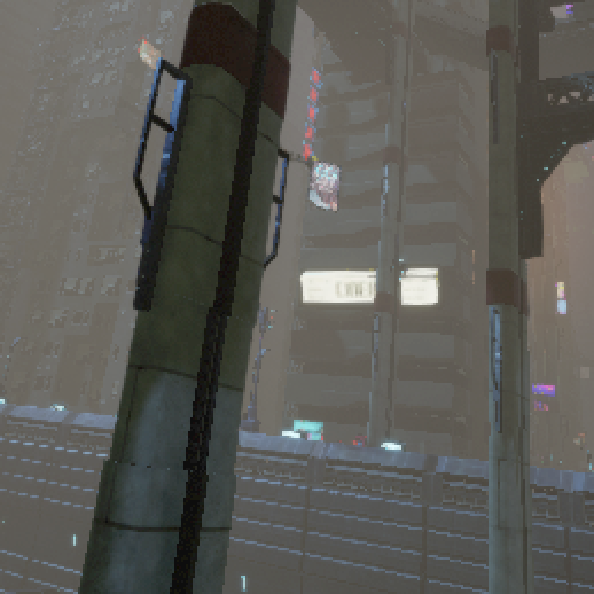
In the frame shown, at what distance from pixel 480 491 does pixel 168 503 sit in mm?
28766

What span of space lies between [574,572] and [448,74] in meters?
34.5

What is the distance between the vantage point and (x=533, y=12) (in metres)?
26.3

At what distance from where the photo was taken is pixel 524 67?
2608cm

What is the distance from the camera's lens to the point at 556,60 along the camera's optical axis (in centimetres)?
4546

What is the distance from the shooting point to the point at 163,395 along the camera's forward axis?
31.6 feet

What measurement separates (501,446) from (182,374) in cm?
1516

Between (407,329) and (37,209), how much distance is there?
42.1 m

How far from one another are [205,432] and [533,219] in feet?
58.2

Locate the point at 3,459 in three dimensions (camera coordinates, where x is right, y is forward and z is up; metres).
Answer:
(-19.06, 50.19, -9.83)

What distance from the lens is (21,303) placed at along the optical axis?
240ft

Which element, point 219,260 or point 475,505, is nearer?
point 219,260

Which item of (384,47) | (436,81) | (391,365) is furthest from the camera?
(436,81)

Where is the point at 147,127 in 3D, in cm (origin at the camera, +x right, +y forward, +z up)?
(-204, 961, 232)

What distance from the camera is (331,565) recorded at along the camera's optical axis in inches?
1502

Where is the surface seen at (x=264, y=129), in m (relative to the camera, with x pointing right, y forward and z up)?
(-0.54, 11.56, 2.74)

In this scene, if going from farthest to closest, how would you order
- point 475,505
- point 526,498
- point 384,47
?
point 384,47, point 475,505, point 526,498

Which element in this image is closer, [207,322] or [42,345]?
[207,322]

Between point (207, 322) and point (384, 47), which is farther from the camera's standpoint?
point (384, 47)

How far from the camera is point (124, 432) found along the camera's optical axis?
9600 mm

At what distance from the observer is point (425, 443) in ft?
161

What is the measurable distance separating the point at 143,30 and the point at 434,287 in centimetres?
4413

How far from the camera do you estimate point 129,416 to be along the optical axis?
9621mm
